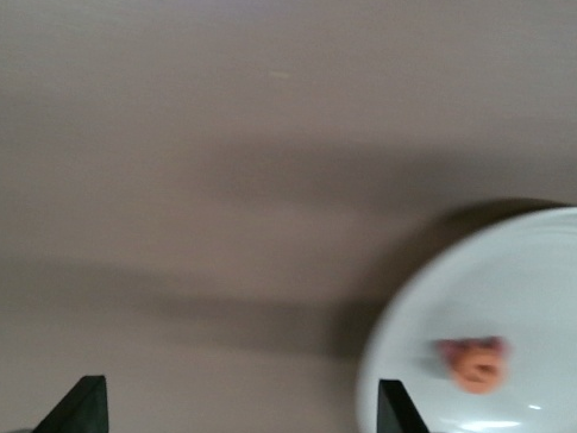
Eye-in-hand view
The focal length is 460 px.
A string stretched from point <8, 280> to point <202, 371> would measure 0.116 m.
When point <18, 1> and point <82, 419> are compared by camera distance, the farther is point <18, 1>.
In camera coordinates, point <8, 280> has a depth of 0.239 m.
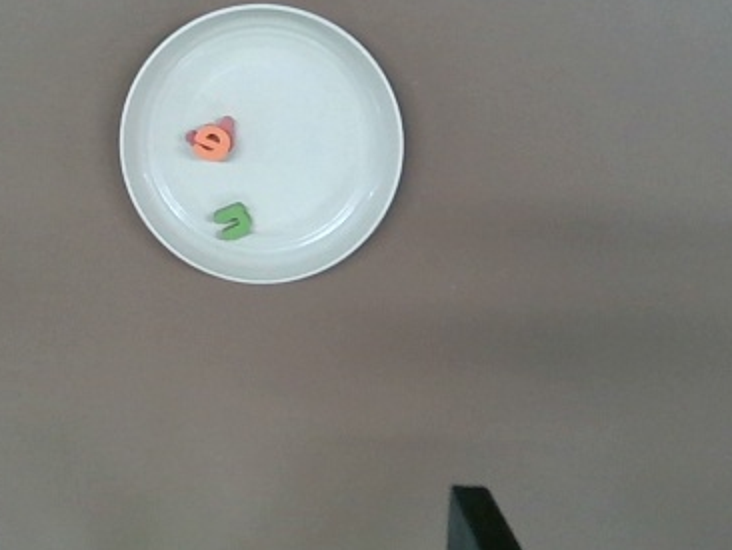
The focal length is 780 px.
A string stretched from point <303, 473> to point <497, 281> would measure 0.225 m.
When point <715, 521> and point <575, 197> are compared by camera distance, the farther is point <715, 521>.
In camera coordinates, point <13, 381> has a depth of 0.601 m.
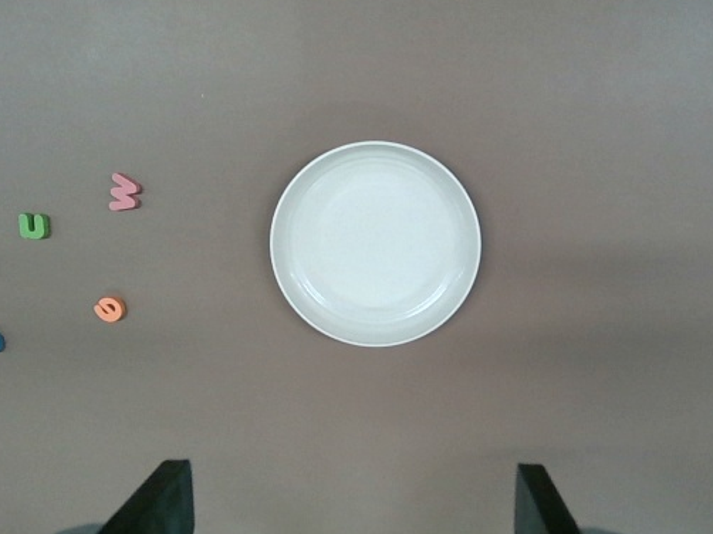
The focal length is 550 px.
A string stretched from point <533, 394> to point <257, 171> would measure 0.365 m.
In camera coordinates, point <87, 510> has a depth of 0.639 m.
